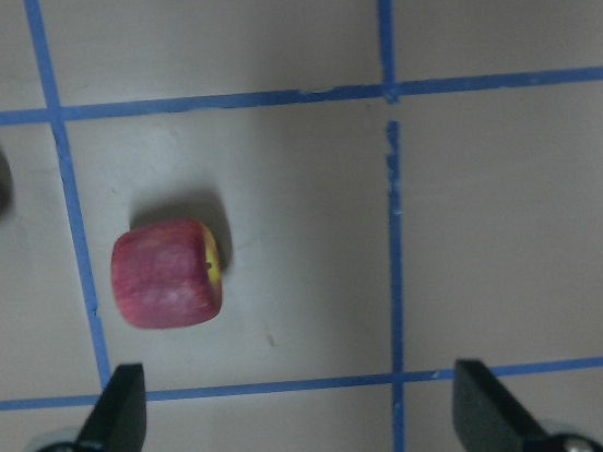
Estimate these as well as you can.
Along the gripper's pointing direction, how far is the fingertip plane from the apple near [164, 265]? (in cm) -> 16.7
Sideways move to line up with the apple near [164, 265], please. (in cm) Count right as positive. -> -7.3
